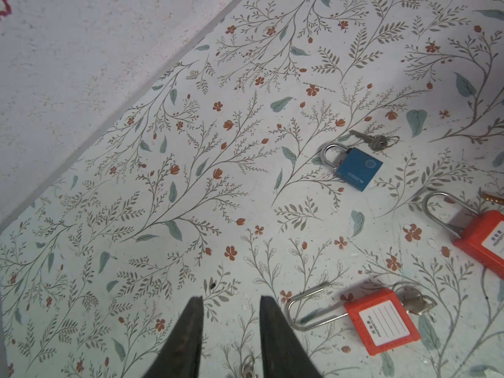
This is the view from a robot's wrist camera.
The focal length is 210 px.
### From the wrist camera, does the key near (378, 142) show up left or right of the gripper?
right

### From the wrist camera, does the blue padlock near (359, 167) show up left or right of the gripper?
right

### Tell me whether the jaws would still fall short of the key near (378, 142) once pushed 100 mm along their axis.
Yep

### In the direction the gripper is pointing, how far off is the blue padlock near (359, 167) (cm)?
15.8

